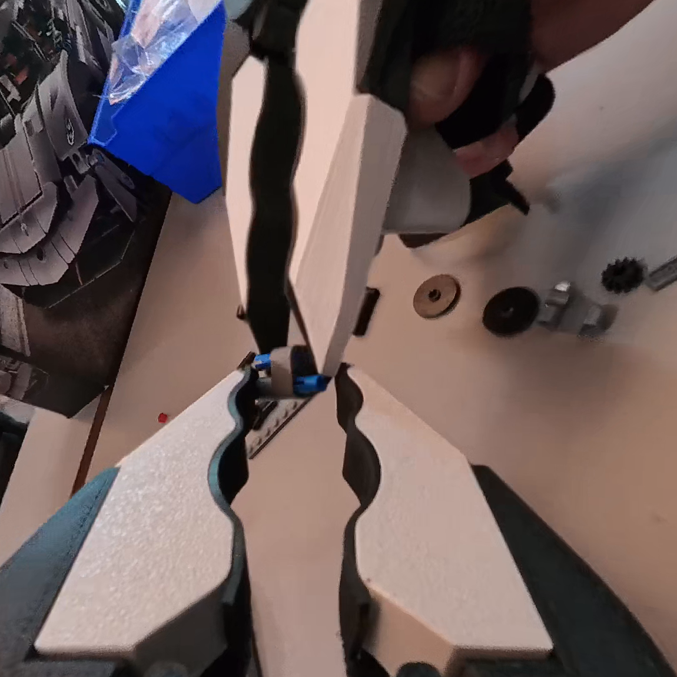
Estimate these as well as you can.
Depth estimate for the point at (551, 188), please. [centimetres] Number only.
25.3
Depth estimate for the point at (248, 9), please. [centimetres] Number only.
16.4
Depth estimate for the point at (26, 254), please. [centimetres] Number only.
39.7
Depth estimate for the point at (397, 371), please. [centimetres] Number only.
25.3
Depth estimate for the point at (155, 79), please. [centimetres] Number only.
36.9
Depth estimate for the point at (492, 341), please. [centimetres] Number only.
23.0
